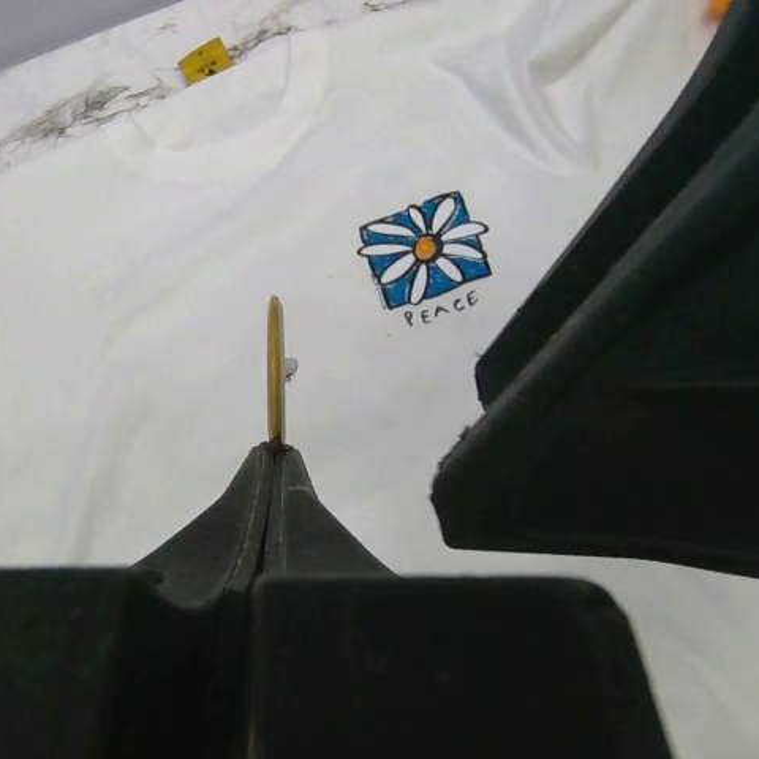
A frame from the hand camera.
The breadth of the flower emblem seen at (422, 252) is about 0.084 metres.
